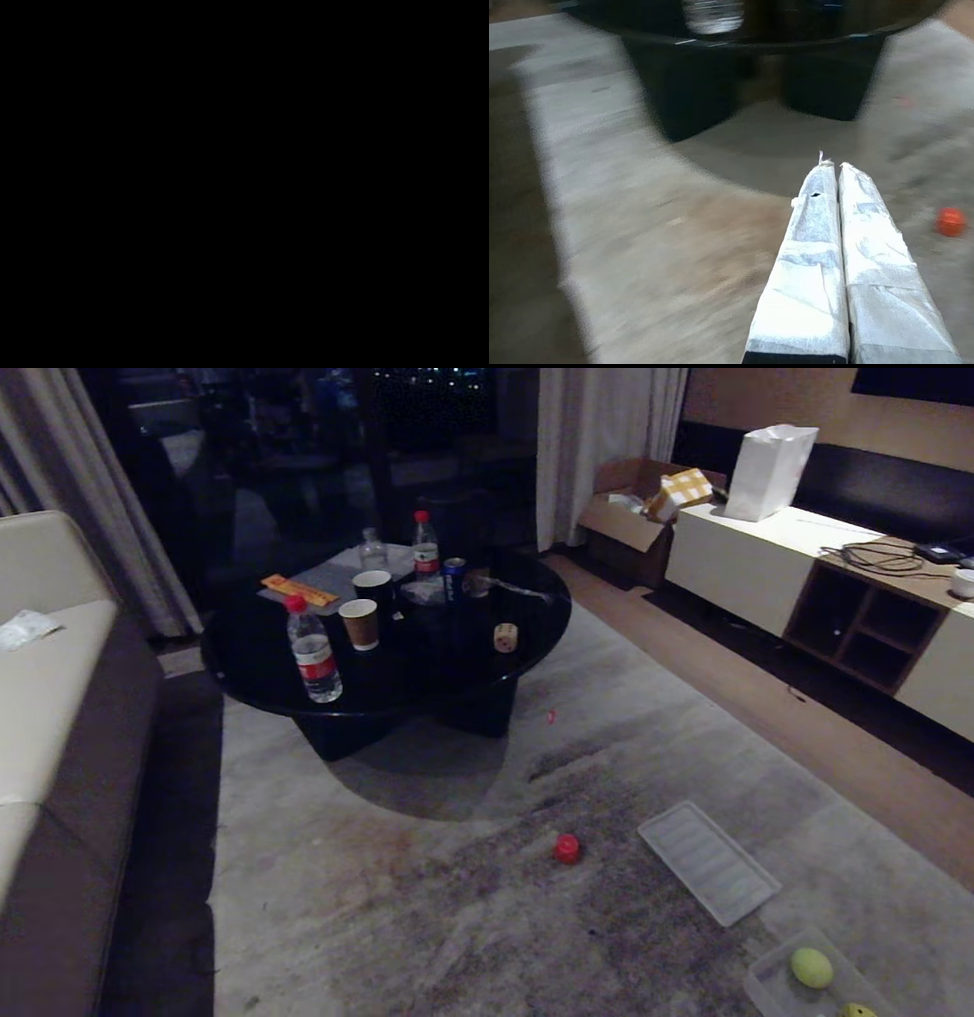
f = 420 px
> Range to pixel (637,107)? Roughly is fine.
128 cm
> So how far away from us is the red die near (950,221) in this picture? Roughly is fine.
85 cm
> If I'm looking through this camera, how far away is pixel (854,87)? Roughly is fine.
109 cm
> From this vantage point, how far off is pixel (873,65)? Roughly is fine.
102 cm
> How much distance separates the camera from pixel (592,88)? Roughly is fine.
136 cm
